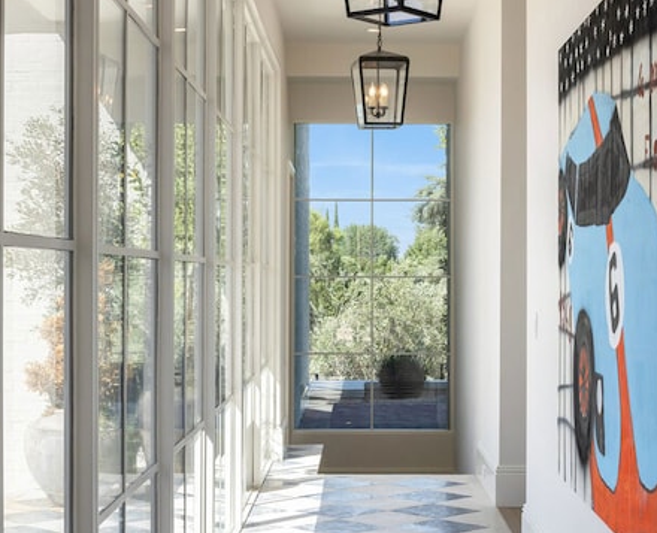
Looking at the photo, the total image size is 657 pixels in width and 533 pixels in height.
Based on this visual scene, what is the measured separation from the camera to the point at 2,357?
72.1 inches

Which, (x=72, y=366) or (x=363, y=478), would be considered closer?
(x=72, y=366)

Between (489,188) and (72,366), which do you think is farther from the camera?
(489,188)

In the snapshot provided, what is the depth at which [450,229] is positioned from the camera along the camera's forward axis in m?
8.72

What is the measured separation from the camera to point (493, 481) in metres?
6.03

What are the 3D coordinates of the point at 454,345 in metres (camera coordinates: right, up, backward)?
(1.04, -0.65, -8.66)

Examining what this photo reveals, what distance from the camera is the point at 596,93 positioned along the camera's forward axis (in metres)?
3.15

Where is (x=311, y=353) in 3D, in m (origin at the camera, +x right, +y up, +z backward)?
(-0.14, -0.72, -8.77)

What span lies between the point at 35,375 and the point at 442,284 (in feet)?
22.6

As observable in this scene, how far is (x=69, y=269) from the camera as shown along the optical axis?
2244 millimetres

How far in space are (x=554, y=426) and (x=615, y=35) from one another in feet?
5.37

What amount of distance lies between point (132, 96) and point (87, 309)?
773 millimetres

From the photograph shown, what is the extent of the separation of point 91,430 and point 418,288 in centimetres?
658

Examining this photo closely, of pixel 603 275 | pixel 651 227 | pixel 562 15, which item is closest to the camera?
pixel 651 227

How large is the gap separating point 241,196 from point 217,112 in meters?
0.96

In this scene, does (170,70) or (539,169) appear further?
(539,169)

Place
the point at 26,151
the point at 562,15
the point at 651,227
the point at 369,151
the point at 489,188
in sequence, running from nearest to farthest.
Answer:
the point at 26,151, the point at 651,227, the point at 562,15, the point at 489,188, the point at 369,151

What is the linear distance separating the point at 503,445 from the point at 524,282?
0.93 meters

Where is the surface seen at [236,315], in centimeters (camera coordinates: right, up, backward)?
(-46, -25, -526)

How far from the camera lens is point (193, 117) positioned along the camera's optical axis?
3.88m

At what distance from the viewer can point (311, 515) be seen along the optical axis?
565 cm

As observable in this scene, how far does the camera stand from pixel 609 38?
2969mm

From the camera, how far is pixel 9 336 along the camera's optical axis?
1.87m
